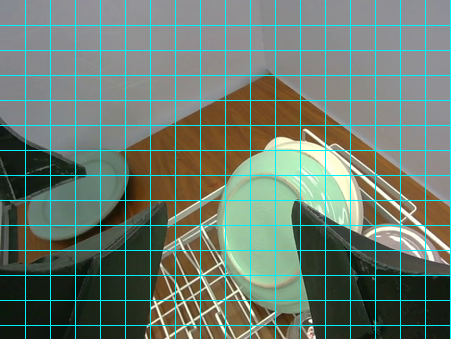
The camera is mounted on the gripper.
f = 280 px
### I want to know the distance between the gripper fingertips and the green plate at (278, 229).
0.185 m

